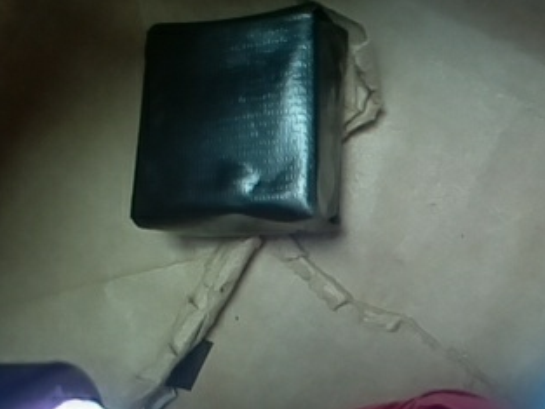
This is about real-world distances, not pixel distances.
(1) Now find how far the point at [187, 307] is from the point at [215, 77]. Reply in plain English.
Solution: 57mm
(2) Is distance camera to the point at [187, 307] smaller than 80mm? Answer yes or no.
Solution: no
(3) From the point at [538, 331], how far is the point at [535, 145]? Reply in plain English.
Solution: 43mm or so.
(4) Range to the point at [443, 23]? Reply in plain English.
Solution: I'd say 136mm.
